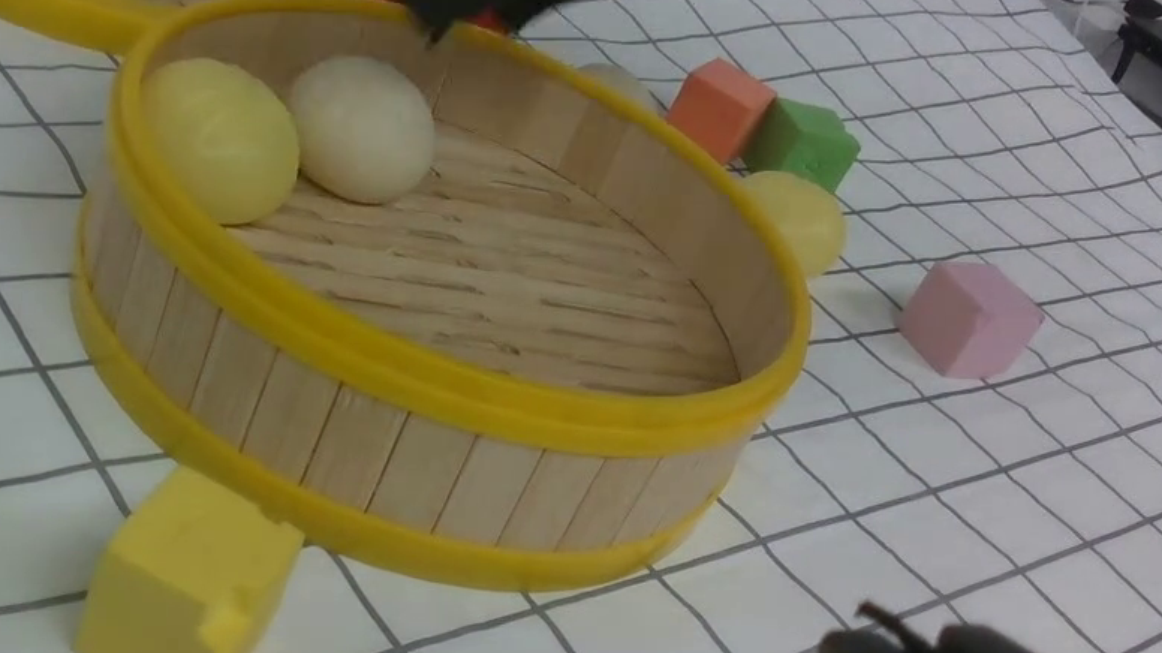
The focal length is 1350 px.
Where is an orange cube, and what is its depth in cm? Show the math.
Location: (724, 99)
Endpoints: (683, 86), (753, 129)
Size in the image = √((753 − 683)² + (129 − 86)²) = 82 px
Real size ≈ 3.8 cm
Distance from the camera = focal length × real size / size in the image = 1350 × 3.8 / 82 = 62.6 cm
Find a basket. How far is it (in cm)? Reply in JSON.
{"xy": [472, 369], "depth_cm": 31.9}
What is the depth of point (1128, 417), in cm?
57.1
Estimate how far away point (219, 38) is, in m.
0.433
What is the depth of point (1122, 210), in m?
0.779
